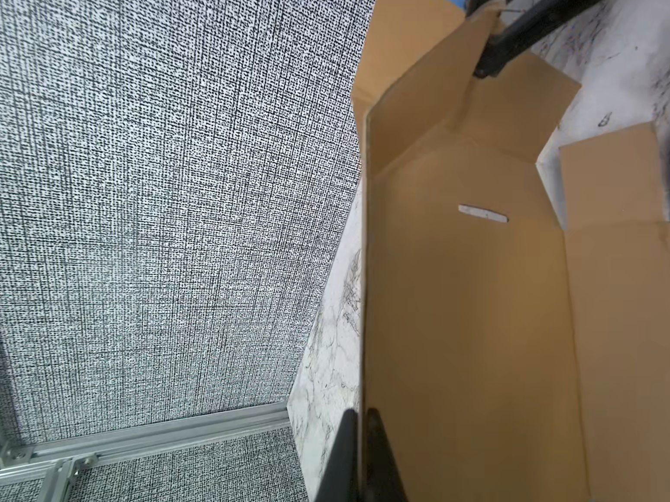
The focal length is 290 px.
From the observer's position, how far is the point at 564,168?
6.94 inches

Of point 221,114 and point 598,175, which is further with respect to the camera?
point 221,114

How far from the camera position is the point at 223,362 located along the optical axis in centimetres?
60.9

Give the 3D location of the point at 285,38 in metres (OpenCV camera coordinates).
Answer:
(-0.061, -0.254, 0.387)

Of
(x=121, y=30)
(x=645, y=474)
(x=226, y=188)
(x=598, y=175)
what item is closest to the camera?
(x=645, y=474)

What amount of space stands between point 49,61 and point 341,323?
447 millimetres

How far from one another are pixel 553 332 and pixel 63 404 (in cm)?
71.5

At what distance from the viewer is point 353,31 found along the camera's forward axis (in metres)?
0.402

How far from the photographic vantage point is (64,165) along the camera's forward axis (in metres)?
0.377

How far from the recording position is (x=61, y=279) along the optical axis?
43.4cm

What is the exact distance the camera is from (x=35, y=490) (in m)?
0.513

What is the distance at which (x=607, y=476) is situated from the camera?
0.469 feet

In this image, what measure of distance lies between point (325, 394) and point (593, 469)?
0.410 m

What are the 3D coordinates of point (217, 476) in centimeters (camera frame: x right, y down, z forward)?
(-23.3, 42.5, 59.2)

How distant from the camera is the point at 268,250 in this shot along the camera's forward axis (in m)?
0.524

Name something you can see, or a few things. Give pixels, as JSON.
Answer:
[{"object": "raised side wall", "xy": [424, 308]}]

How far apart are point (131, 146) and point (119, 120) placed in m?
0.029

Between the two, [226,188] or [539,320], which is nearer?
[539,320]
